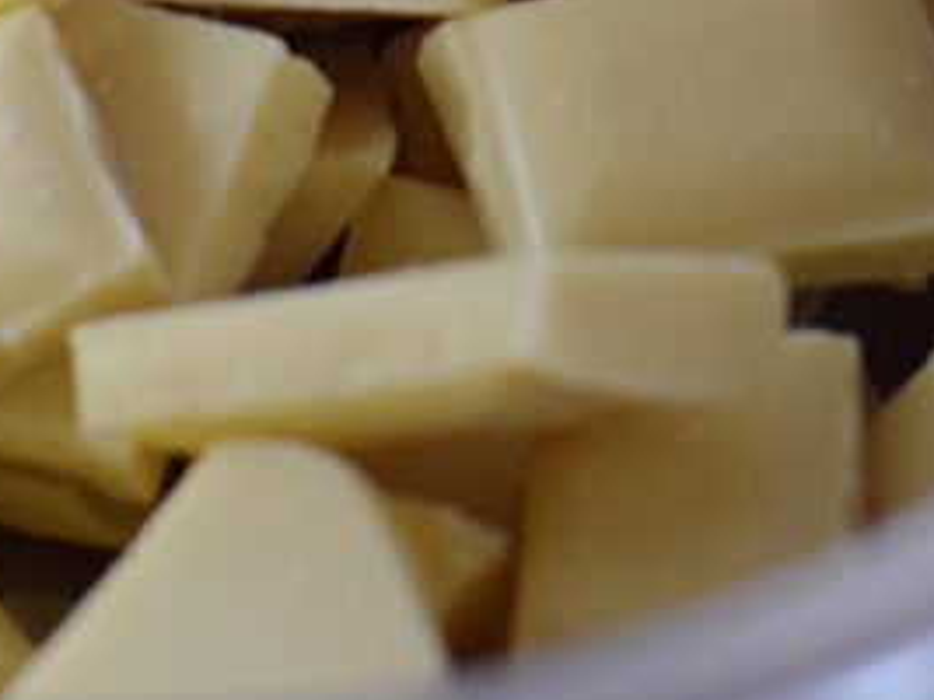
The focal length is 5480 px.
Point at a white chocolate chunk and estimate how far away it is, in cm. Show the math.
Pixel: (428, 351)
Edge pixels: (78, 386), (778, 316)
Apparent size = sqrt((778 - 78)**2 + (386 - 316)**2) = 703 px
Physical size ~ 3.4 cm
Distance = focal length * physical size / apparent size = 5480 * 3.4 / 703 = 26.5 cm
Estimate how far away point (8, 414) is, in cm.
28.2
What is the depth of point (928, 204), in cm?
28.4
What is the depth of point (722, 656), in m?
0.213
